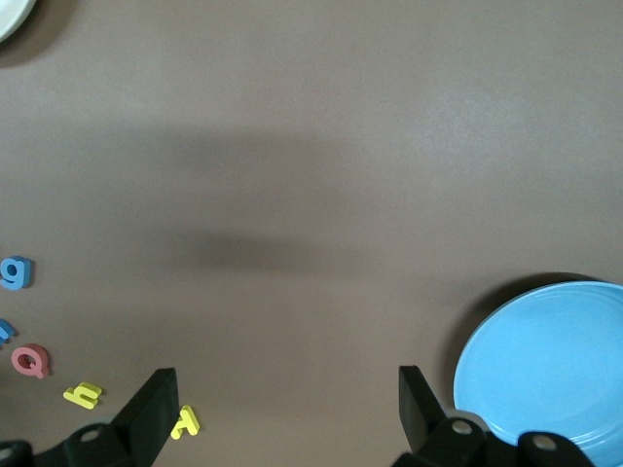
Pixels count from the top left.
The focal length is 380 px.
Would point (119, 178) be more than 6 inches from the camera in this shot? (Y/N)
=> Y
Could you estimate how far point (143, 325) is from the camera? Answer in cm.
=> 37 centimeters
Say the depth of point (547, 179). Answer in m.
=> 0.31 meters
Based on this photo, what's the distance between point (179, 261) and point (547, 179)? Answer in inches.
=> 13 inches
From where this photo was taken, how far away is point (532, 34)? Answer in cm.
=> 28 centimeters
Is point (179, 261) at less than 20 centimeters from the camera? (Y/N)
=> N
